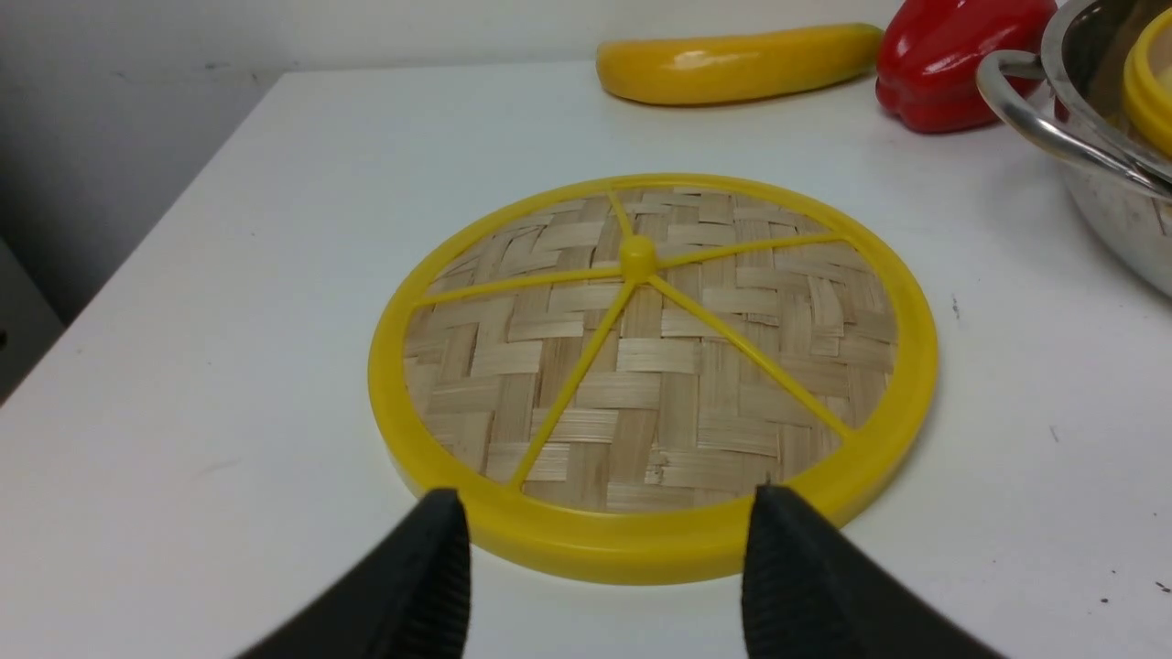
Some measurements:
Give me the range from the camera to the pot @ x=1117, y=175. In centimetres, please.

Roughly 28.8 centimetres.

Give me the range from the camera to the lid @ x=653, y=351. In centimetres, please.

Roughly 29.6 centimetres.

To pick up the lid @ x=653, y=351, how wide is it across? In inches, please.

Approximately 7.9 inches.

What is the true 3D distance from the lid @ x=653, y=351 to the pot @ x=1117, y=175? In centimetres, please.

Somewhere around 17.1 centimetres.

